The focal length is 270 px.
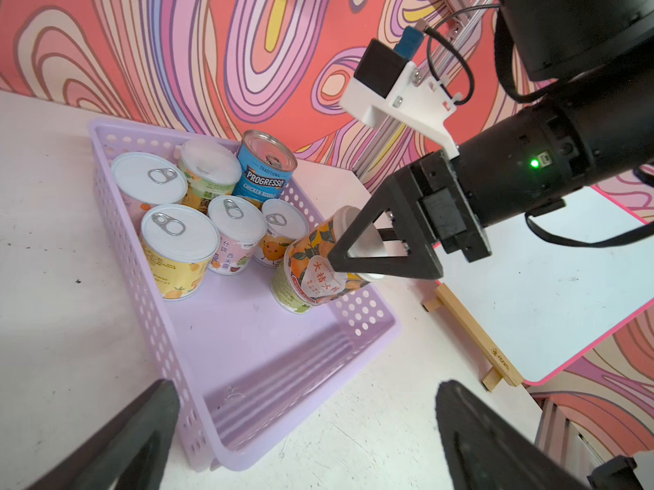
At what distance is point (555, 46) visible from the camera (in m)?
0.150

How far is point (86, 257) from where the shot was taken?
0.256m

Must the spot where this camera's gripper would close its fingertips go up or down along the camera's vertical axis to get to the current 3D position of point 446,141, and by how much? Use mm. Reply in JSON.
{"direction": "up", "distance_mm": 114}

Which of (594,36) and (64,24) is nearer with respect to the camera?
(594,36)

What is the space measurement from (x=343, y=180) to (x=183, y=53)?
0.463 m

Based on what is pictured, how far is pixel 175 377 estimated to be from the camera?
201mm

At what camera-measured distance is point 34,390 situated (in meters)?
0.182

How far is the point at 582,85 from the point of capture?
0.156 m

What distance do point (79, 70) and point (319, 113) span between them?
469 mm

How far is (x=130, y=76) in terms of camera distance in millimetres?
413

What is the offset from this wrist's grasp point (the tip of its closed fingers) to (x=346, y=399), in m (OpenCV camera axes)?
(0.029, 0.123, 0.236)

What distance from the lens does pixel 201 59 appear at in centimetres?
45.5

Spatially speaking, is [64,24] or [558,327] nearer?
[64,24]

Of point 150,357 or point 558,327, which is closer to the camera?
point 150,357

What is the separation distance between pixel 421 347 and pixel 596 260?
0.344 meters

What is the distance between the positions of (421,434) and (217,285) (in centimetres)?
31.4

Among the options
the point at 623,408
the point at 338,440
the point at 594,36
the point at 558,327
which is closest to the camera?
the point at 594,36

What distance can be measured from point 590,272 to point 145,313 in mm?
682

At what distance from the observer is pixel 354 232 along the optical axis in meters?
0.204

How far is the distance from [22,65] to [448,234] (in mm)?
557

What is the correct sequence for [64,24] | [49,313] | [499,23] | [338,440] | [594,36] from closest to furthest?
[594,36] → [499,23] → [49,313] → [338,440] → [64,24]

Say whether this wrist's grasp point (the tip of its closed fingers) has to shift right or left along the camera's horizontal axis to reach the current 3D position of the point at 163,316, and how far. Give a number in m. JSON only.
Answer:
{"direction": "left", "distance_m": 0.109}

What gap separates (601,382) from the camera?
1.931 feet

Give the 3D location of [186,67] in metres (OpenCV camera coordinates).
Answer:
(-0.244, -0.287, 0.451)

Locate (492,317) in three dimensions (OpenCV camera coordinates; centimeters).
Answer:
(30.3, 12.4, 53.5)

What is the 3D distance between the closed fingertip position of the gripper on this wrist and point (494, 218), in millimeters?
163

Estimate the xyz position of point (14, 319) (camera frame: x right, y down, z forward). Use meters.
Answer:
(-0.246, 0.055, 0.197)
